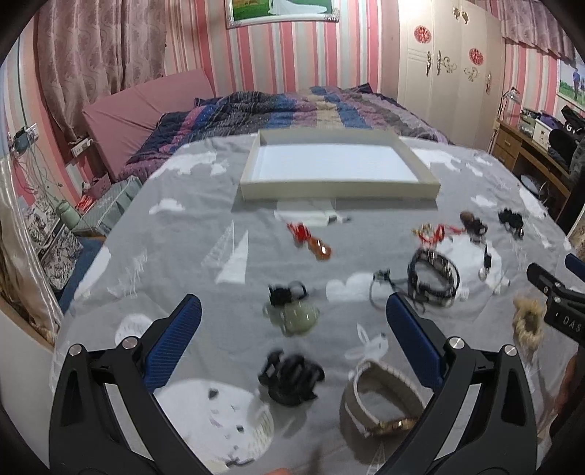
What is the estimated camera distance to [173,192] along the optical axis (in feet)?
1.24

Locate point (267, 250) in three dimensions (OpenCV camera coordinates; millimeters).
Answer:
(-29, 21, 272)

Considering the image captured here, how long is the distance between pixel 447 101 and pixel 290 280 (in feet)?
9.25

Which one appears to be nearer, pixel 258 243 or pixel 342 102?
pixel 258 243

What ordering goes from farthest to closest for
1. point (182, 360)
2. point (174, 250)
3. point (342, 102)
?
point (342, 102), point (174, 250), point (182, 360)

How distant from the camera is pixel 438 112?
6.262 feet

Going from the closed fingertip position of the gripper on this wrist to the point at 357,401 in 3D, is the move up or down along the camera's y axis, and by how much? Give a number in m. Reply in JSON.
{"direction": "down", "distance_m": 0.087}

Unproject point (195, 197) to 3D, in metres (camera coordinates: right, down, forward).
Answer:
(-0.166, -0.061, 0.360)

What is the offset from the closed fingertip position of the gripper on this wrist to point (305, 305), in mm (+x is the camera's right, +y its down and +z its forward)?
(14, 36, 84)

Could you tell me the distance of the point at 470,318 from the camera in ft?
0.60

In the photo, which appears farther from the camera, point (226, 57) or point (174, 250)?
point (226, 57)

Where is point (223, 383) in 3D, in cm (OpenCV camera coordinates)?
(-6.0, 13.3, 16.1)

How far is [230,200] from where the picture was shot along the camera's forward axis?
34.9 centimetres

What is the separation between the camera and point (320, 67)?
2.23 meters

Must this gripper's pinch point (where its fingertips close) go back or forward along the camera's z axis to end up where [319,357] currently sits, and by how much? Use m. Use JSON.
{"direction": "forward", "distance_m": 0.048}

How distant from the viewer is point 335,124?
4.088 ft

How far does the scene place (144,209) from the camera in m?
0.35

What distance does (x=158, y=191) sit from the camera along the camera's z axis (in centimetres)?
38.6

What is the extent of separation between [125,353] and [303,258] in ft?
0.72

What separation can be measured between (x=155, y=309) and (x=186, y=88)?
2522mm

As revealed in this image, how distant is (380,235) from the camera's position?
0.924 ft

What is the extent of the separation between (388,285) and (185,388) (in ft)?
0.76

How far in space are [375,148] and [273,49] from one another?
2621 millimetres

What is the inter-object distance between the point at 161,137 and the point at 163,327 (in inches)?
65.51

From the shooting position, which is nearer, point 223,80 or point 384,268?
point 384,268

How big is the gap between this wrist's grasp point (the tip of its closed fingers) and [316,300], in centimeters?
10.0

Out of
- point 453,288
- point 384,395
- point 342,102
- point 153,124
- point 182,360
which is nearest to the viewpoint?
point 384,395
